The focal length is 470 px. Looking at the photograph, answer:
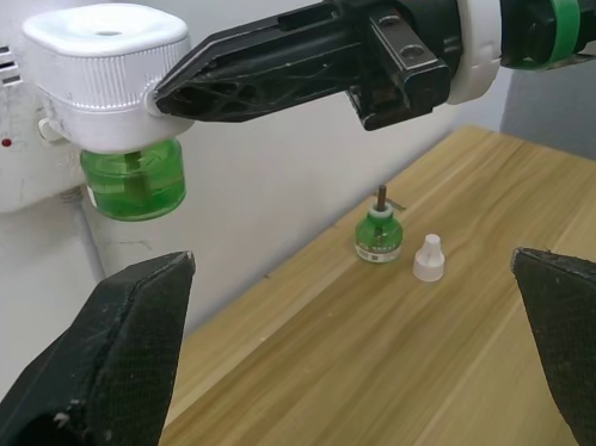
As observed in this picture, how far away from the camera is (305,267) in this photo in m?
0.445

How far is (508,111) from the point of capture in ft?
2.576

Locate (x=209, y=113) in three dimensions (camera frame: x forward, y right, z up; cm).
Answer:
(16.5, -3.1, 3.8)

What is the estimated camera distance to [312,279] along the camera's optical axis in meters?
0.433

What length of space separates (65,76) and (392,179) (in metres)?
0.428

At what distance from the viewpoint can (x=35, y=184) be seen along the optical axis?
226 millimetres

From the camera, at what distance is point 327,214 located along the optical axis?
0.495 m

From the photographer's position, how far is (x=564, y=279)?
83 millimetres

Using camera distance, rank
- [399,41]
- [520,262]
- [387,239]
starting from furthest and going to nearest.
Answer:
[387,239]
[399,41]
[520,262]

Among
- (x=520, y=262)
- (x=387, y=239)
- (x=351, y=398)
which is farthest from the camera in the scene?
(x=387, y=239)

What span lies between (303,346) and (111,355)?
1.062 ft

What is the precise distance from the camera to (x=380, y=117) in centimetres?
17.3

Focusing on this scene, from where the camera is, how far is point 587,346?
0.075 m

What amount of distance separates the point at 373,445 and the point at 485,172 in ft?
1.196

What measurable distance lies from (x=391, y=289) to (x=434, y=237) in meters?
0.059

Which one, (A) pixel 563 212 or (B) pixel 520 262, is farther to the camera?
(A) pixel 563 212

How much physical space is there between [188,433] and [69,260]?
14.2 centimetres

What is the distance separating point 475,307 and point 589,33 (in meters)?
0.288

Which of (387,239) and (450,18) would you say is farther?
(387,239)

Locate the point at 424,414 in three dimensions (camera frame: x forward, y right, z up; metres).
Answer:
(0.323, 0.088, -0.134)

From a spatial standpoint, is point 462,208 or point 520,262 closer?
point 520,262

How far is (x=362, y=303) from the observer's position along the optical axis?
0.407 meters

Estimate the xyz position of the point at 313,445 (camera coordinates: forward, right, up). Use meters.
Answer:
(0.311, 0.010, -0.148)
